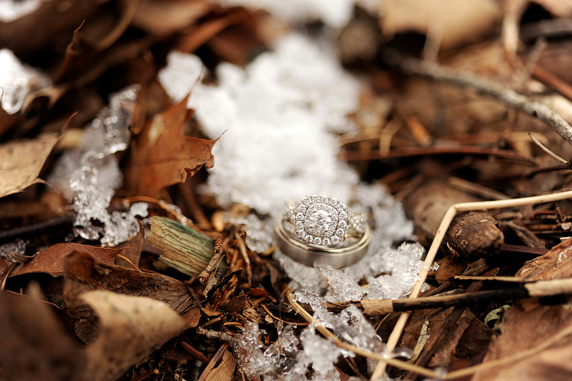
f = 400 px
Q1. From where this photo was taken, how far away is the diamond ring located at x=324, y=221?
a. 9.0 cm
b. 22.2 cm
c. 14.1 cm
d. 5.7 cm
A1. a

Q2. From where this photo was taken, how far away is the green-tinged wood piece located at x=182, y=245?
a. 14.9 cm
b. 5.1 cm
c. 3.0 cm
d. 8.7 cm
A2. d

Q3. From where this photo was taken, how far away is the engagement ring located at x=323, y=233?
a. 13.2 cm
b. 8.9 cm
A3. b

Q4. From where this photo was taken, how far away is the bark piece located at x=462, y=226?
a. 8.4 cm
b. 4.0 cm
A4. a

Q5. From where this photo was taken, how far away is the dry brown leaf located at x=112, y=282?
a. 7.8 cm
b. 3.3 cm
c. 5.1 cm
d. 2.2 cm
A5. a

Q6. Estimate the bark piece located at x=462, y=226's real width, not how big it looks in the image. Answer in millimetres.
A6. 14 mm.

